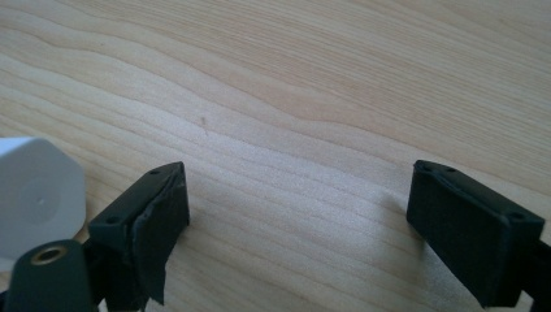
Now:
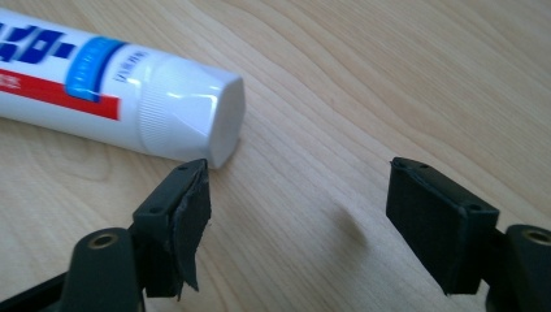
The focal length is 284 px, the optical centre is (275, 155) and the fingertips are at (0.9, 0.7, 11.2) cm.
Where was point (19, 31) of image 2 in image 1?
out of view
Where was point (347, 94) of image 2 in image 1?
[220, 106]
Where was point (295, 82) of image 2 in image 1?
[156, 112]
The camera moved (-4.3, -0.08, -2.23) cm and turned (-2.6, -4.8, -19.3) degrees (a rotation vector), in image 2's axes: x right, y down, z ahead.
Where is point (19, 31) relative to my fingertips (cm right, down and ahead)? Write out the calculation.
Same point in image 1: out of view, so can't triangulate
Depth by eye ≈ 10.5 cm
Right of the camera = (x - centre x) * depth / focal length = (19 - 275) * 10.5 / 284 = -9.5 cm
Down from the camera = (y - centre y) * depth / focal length = (31 - 155) * 10.5 / 284 = -4.6 cm
Offset = (right, down, depth) - fingertips = (-9.5, -4.6, 10.5) - (0.9, 0.7, 11.2) = (-10.4, -5.3, -0.7) cm
Between the fingers? no
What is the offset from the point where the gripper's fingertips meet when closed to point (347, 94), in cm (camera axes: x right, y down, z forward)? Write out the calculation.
Same point in image 1: (220, 106)
Lens distortion: small
With the camera's turn undone = (220, 106) rotated by (2.6, 4.8, 19.3) degrees = (265, 82)
Disparity in x = 265 - 347 = -82 px
Pixels from centre = 265 - 275 = -10 px
Depth = (focal length * move right - pixels from centre * move ahead) / disparity = (284 * (-4.3) - (-10) * (-2.23)) / (-82) = (-1221.2 - 22.3) / (-82) = -1243.5 / (-82) = 15.2 cm
Right of the camera = (x - centre x) * depth / focal length = (347 - 275) * 15.2 / 284 = 3.9 cm
Down from the camera = (y - centre y) * depth / focal length = (94 - 155) * 15.2 / 284 = -3.3 cm
Offset = (right, down, depth) - fingertips = (3.9, -3.3, 15.2) - (0.9, 0.7, 11.2) = (3.0, -4.0, 4.0) cm
Between the fingers? no
